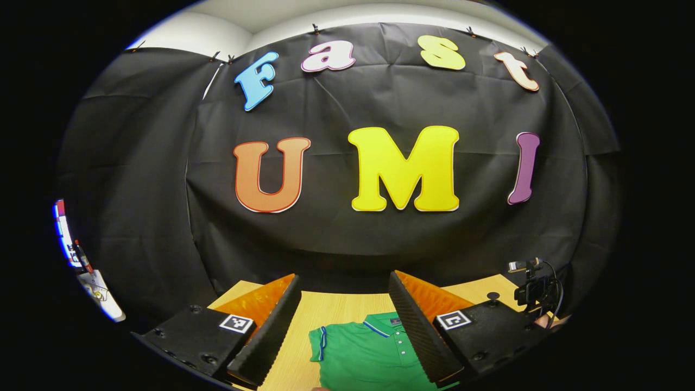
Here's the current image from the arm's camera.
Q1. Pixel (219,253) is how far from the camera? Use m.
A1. About 0.516 m

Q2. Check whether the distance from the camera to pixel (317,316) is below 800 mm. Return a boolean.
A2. True

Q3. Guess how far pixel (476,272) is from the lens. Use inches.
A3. About 18.7 in

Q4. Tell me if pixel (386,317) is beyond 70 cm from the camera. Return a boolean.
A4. False

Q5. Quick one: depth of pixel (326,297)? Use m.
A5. About 0.451 m

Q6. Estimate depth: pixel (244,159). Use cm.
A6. About 48.5 cm

